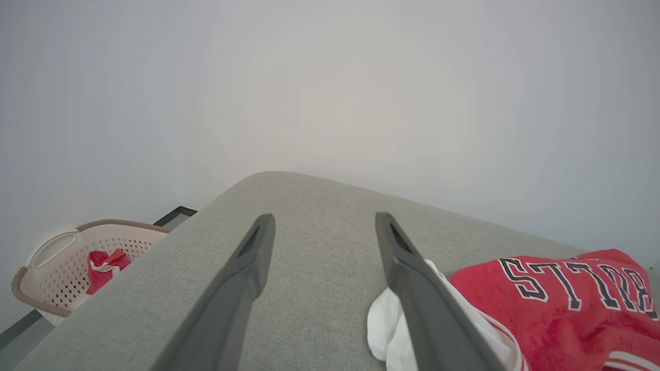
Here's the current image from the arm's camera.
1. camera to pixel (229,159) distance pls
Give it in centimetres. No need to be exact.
About 71 centimetres.
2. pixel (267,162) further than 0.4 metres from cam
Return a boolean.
True
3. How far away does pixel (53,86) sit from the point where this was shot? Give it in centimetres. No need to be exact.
About 53 centimetres.
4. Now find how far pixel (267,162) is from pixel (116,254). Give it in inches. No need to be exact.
About 17 inches.
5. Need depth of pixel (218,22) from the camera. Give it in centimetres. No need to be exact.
About 54 centimetres.
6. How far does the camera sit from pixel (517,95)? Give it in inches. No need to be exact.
About 19 inches.
